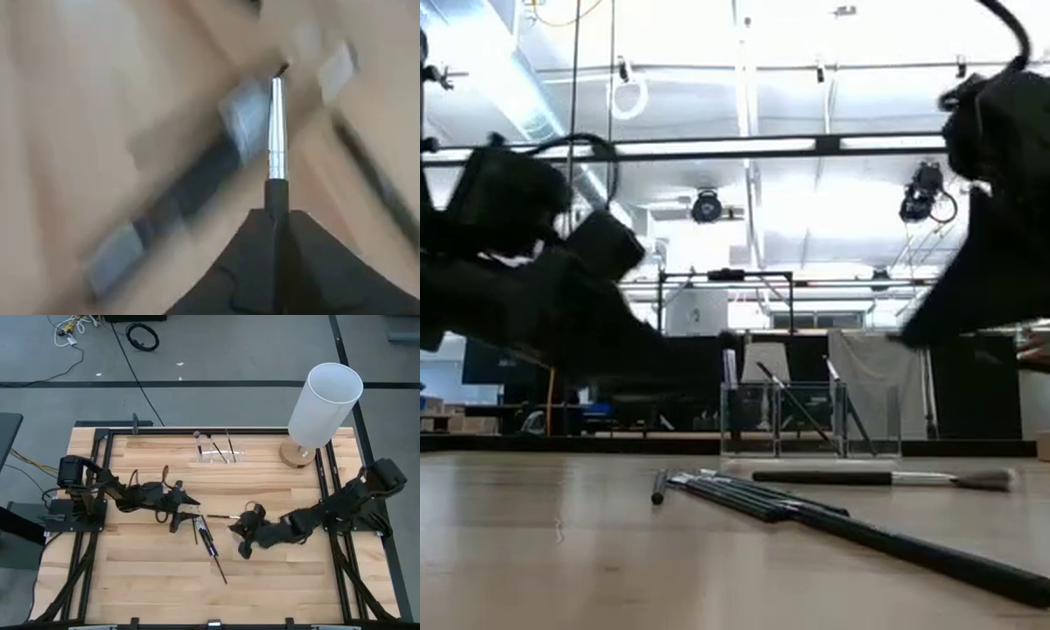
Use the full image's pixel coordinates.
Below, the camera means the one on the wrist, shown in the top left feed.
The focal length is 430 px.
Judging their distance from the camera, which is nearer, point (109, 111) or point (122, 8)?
point (109, 111)

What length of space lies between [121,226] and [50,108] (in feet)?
0.39

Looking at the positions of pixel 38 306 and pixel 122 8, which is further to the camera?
pixel 122 8

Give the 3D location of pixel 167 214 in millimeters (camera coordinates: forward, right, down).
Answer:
(226, -22, 30)

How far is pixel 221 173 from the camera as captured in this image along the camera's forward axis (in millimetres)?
233

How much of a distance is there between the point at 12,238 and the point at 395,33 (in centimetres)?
25.9

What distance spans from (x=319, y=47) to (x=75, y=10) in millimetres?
215

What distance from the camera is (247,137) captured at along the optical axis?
0.793 feet

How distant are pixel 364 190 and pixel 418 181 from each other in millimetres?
26

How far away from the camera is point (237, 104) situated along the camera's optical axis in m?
0.26

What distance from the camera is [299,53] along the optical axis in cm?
27.2

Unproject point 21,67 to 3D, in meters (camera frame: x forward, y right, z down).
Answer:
(0.338, -0.146, -0.070)

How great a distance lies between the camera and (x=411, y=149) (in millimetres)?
212

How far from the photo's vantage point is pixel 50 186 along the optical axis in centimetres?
25.9

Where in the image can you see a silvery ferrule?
(276, 136)

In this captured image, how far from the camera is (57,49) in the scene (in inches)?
13.42

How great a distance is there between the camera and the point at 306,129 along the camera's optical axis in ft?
0.77

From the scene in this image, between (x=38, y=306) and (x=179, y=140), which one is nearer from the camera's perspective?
(x=38, y=306)
